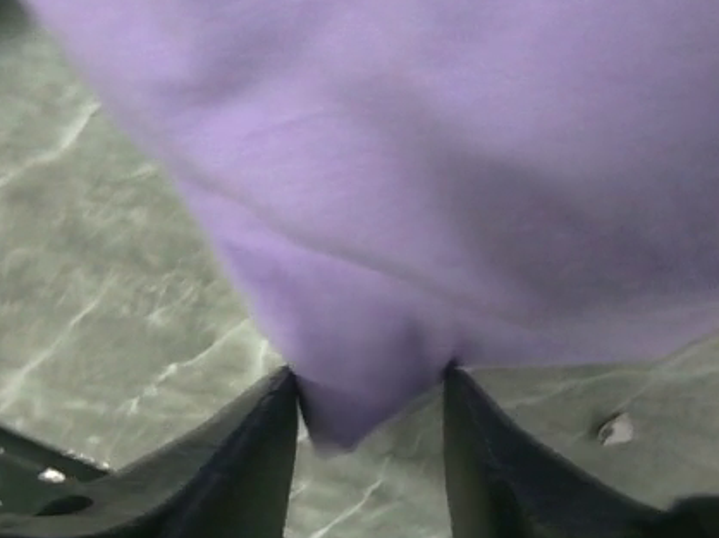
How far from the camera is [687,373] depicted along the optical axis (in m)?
0.148

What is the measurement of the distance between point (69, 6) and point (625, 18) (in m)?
0.093

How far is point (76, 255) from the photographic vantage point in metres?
0.159

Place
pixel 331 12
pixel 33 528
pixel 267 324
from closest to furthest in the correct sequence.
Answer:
pixel 33 528 < pixel 331 12 < pixel 267 324

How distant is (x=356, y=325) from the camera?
0.141 m

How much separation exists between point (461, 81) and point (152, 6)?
5.3 centimetres

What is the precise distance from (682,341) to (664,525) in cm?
12.1

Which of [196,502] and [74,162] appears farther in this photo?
[74,162]

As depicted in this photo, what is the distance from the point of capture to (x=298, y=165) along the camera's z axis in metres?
0.126

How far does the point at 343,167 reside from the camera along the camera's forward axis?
0.126m

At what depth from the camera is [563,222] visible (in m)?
0.126

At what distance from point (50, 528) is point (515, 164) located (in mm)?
93

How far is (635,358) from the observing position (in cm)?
14.7

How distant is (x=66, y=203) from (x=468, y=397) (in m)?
0.099

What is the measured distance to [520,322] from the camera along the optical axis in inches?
5.34

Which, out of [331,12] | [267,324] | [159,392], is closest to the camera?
[331,12]

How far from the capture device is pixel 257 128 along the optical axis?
12.5cm

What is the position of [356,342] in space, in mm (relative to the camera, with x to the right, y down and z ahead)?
(0, 16, 141)

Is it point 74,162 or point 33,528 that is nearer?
point 33,528

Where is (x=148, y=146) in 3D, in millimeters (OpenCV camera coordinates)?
(-44, -26, 146)

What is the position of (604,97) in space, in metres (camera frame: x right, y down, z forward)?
(0.042, -0.030, 0.116)

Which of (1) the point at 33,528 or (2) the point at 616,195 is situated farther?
(2) the point at 616,195

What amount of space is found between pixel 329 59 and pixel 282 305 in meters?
0.050
